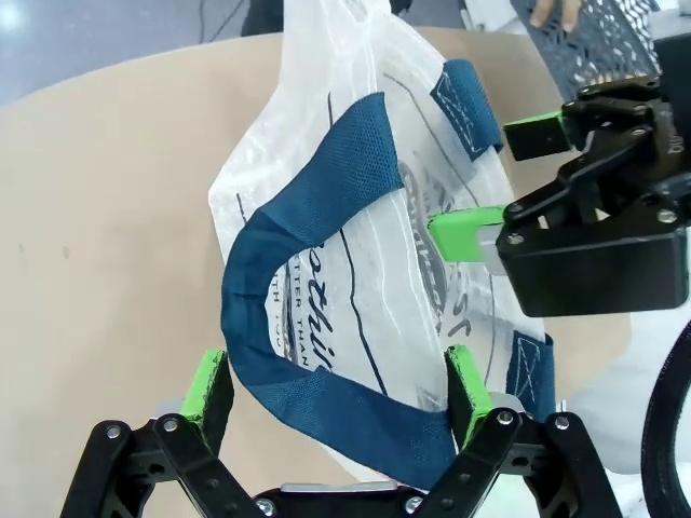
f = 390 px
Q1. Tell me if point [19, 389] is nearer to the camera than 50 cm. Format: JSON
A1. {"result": true}

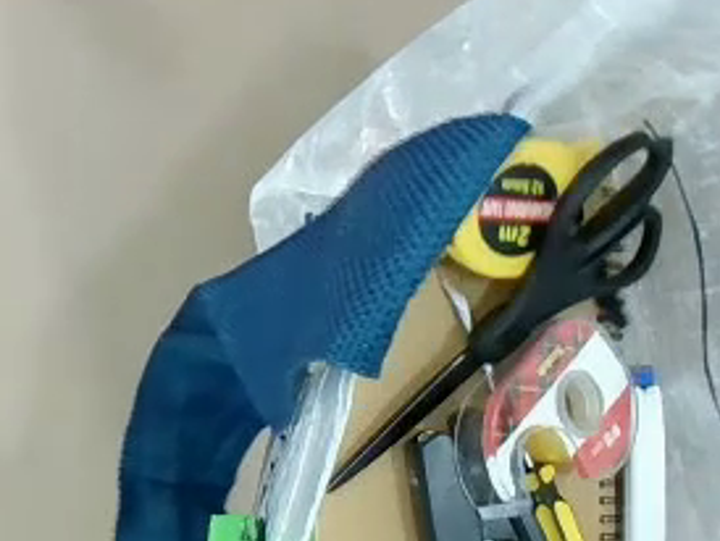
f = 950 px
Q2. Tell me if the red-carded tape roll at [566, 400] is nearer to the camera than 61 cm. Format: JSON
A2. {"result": true}

